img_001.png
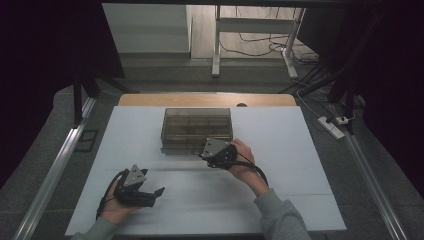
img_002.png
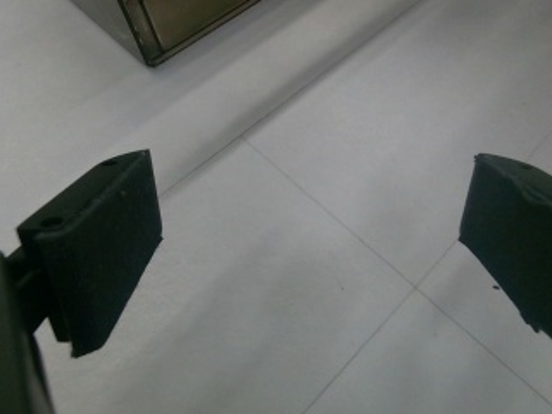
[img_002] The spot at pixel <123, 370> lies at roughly 0.121 meters from the camera.
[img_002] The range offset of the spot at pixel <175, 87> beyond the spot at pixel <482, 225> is 0.098 meters.
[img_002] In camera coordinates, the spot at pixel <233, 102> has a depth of 0.170 meters.
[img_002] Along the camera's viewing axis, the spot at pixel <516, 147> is 0.151 meters out.
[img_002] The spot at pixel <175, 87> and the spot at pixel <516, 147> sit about 0.152 meters from each other.
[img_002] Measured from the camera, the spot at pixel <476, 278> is 0.127 meters away.
